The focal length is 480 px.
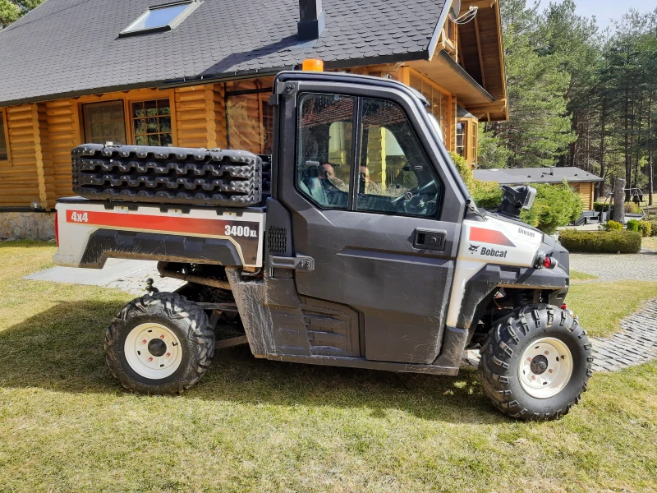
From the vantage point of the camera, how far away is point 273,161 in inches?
140

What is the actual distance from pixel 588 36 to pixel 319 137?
2116 inches

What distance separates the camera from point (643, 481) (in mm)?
2838

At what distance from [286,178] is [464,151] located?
592 inches

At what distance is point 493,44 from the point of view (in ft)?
48.9

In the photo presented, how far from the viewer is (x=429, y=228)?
3.39 metres

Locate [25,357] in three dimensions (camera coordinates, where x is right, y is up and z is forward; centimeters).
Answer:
(-291, -106, 465)

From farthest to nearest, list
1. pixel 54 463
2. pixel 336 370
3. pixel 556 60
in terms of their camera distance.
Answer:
pixel 556 60, pixel 336 370, pixel 54 463

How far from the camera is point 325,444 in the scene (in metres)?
3.17

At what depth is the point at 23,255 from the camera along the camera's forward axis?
10.4m

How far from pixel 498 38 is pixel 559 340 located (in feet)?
44.5

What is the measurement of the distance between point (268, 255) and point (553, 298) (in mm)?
2262

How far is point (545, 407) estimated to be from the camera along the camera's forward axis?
351cm

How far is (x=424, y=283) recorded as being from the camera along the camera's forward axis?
3.44 metres

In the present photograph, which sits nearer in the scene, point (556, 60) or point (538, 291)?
point (538, 291)

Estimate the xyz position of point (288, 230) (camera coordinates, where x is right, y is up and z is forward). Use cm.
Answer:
(-29, 12, 356)

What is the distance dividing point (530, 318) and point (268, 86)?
9.08 m

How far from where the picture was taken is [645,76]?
38.1 metres

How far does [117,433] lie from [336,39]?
8.79 metres

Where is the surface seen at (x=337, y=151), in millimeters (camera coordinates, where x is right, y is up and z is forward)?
(62, 683, 3482)

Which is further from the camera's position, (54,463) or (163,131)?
(163,131)

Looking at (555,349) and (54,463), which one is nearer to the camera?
(54,463)

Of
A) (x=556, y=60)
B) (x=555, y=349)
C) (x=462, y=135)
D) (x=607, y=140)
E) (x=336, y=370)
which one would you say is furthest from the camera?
(x=607, y=140)
